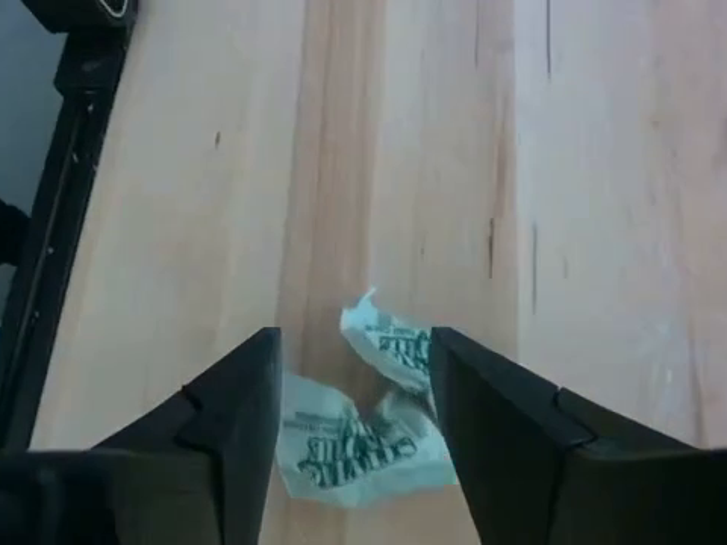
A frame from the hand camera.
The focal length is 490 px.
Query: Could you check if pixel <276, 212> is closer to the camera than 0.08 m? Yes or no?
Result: no
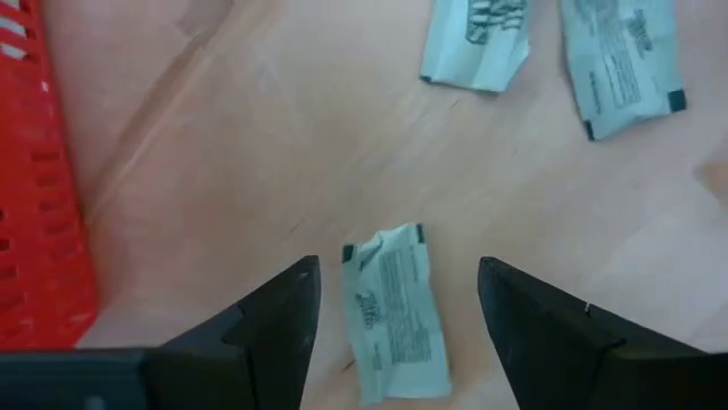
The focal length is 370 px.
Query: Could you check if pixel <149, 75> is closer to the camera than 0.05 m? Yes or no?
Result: no
